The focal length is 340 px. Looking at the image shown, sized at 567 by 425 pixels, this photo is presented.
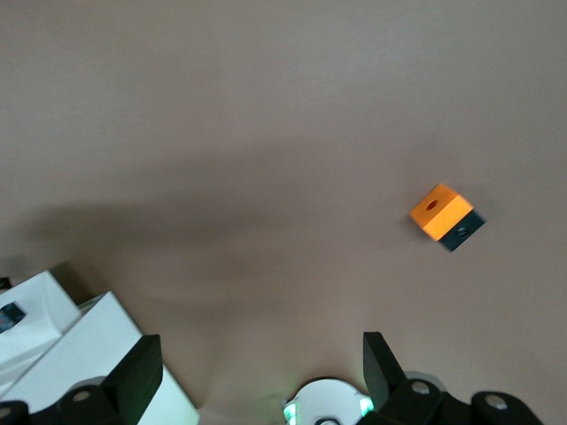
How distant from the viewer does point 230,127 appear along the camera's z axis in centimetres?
56.0

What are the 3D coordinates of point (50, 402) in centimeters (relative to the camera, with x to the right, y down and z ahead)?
(-32.4, 26.1, 47.0)

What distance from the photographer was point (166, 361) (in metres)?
0.72

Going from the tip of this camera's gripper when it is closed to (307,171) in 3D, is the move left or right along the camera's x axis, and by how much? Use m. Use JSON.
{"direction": "right", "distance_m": 0.048}

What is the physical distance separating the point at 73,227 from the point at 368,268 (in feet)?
1.81

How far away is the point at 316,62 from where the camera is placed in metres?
0.52

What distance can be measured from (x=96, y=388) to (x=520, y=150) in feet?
2.10

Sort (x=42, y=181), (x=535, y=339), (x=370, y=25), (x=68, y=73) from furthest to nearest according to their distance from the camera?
1. (x=535, y=339)
2. (x=42, y=181)
3. (x=68, y=73)
4. (x=370, y=25)

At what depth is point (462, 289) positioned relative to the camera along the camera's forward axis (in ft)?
2.07

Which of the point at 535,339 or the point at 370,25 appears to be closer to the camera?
the point at 370,25

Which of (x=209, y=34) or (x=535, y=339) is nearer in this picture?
(x=209, y=34)

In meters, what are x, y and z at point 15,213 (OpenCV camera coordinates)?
(-0.502, 0.000, 0.630)

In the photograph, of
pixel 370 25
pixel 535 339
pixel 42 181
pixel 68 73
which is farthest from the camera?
pixel 535 339

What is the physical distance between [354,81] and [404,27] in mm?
101

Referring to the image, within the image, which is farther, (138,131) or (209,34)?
(138,131)

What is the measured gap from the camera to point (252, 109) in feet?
1.80

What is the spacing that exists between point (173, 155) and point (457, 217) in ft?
1.53

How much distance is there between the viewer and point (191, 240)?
629 mm

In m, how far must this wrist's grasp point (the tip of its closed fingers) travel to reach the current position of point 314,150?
0.44

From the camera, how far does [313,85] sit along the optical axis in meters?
0.53

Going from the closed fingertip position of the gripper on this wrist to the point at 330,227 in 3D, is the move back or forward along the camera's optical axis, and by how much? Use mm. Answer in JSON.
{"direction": "forward", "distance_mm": 444}

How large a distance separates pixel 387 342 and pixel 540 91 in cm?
50.7

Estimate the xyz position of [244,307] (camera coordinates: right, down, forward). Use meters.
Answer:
(-0.082, 0.184, 0.671)

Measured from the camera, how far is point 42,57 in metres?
0.54

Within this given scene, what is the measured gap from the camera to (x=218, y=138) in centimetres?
56.7

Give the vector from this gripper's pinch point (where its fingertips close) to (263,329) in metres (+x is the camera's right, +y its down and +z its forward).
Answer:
(-0.034, 0.172, 0.521)

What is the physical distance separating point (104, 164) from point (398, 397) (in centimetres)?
61.6
